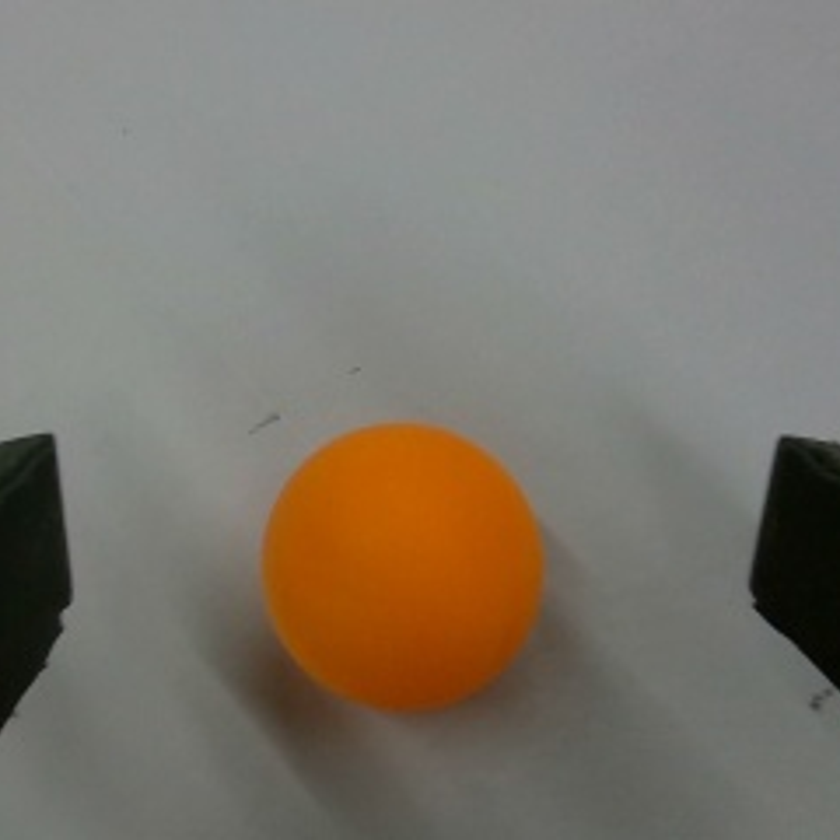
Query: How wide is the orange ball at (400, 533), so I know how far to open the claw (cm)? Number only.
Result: 3.6
